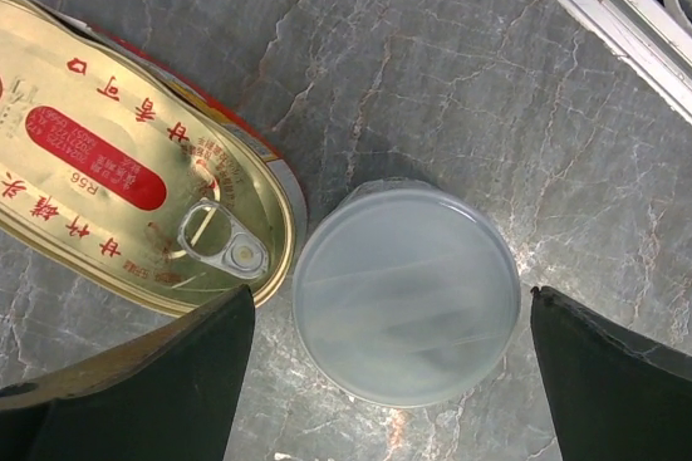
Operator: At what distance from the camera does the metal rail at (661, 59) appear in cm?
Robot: The metal rail at (661, 59) sits 20.1 cm from the camera.
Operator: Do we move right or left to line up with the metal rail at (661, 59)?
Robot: With respect to the fingers, the metal rail at (661, 59) is located on the right.
